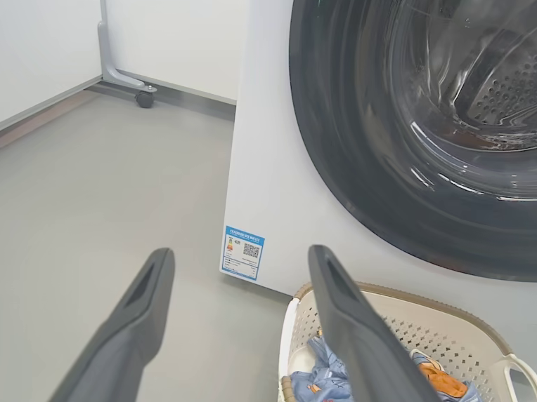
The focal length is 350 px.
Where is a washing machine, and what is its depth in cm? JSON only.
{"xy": [263, 125], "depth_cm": 39.1}
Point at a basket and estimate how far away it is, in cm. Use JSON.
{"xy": [446, 344], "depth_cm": 45.9}
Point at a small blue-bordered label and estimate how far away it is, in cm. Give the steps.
Position in the image: (243, 252)
Endpoints: (223, 250), (260, 257)
Size in pixels = √((260 - 223)² + (257 - 250)²) = 38 px
Real size ≈ 5.9 cm
Distance = focal length × real size / size in pixels = 350 × 5.9 / 38 = 54.3 cm
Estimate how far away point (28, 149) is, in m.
0.865
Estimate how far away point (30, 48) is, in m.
0.843
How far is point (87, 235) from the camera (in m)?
0.673
